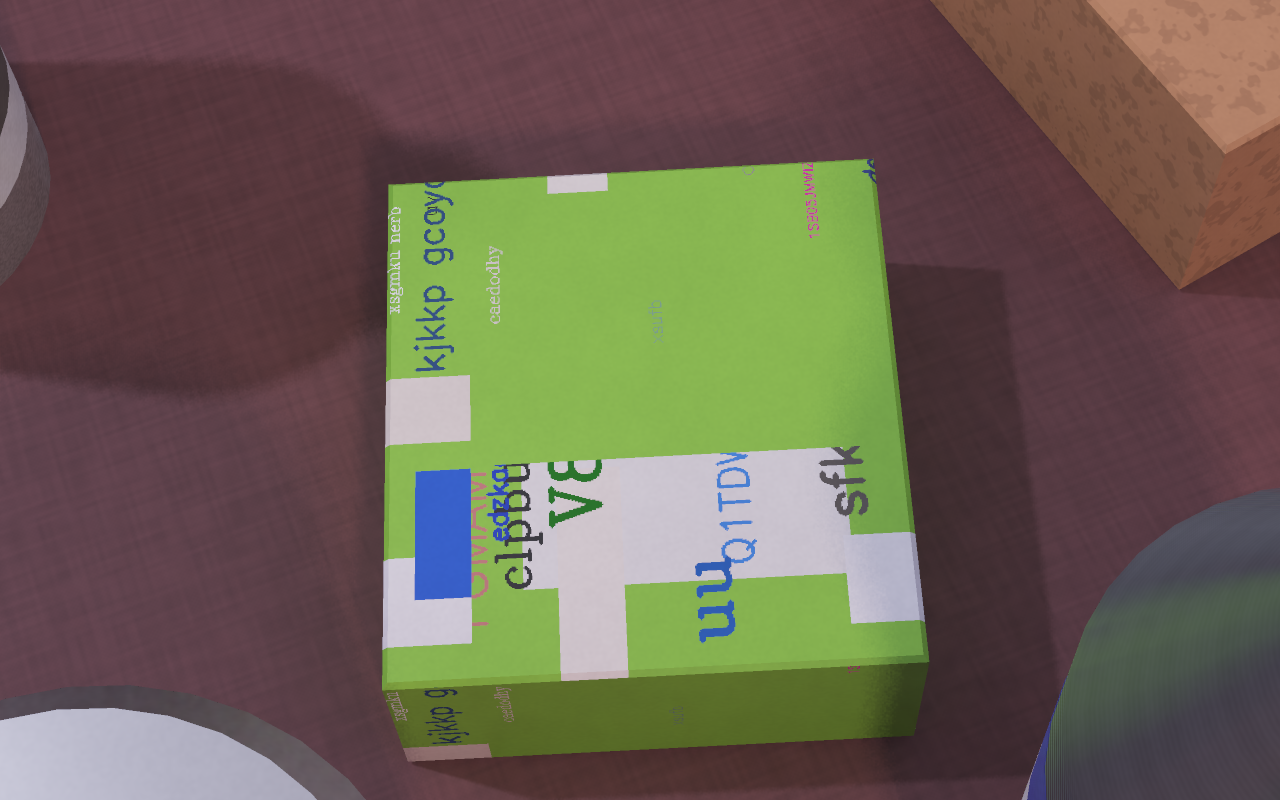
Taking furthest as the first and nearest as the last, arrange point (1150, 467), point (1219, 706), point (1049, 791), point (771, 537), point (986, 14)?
point (986, 14) > point (1150, 467) > point (771, 537) > point (1049, 791) > point (1219, 706)

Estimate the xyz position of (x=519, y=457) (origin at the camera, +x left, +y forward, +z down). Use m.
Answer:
(0.017, 0.328, 0.008)

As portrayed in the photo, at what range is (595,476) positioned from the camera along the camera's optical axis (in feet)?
1.069

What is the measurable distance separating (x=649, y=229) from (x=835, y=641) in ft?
0.239

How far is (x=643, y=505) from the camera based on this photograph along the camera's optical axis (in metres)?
0.323

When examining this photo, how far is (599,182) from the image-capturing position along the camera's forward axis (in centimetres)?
35.0

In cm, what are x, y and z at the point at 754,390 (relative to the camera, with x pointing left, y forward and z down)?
(-1.7, 33.2, -0.1)

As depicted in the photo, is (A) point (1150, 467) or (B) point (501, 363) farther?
(A) point (1150, 467)

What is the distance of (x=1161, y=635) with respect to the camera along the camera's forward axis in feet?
0.720

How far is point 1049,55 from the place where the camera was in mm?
372

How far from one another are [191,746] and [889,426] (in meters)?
0.135

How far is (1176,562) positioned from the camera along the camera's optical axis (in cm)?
22.7

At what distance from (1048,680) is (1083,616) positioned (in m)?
0.012

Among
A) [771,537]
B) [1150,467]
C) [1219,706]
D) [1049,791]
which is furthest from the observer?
[1150,467]

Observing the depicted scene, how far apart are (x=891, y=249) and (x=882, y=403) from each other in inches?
2.19

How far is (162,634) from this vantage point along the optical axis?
350mm

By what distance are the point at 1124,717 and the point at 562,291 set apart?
0.143 meters

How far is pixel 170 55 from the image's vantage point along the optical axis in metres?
0.403

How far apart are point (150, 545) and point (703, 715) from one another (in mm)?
95

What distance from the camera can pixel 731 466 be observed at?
326 mm

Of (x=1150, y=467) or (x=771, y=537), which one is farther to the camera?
(x=1150, y=467)

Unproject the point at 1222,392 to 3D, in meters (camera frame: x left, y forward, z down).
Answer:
(-0.094, 0.364, -0.001)
